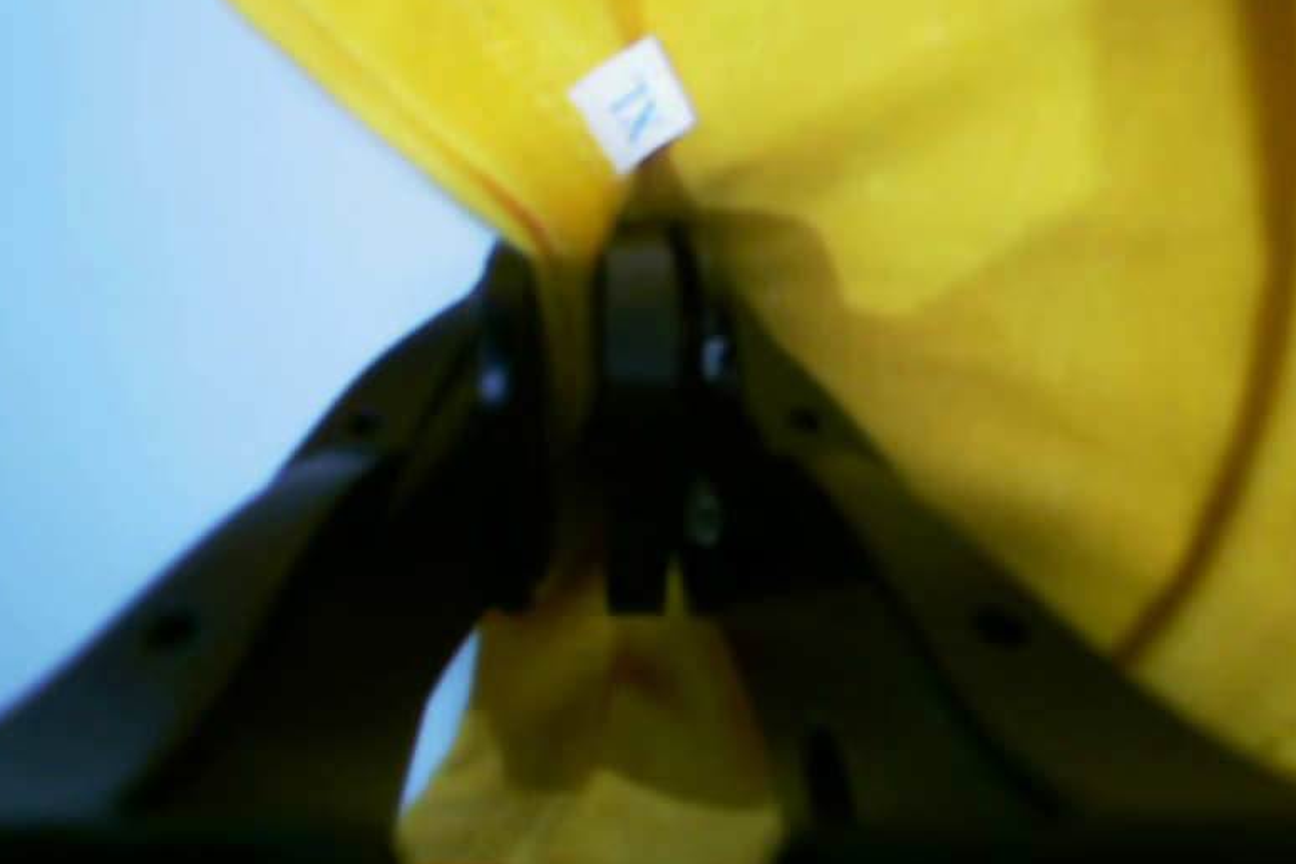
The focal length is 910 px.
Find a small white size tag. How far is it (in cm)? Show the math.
Location: (635, 104)
Opposite edges: (608, 60), (663, 146)
Apparent size = sqrt((663 - 608)**2 + (146 - 60)**2) = 102 px
Physical size ~ 1.2 cm
Distance = focal length * physical size / apparent size = 910 * 1.2 / 102 = 10.7 cm
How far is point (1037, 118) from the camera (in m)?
0.103
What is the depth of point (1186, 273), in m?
0.106
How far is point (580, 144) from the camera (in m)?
0.113
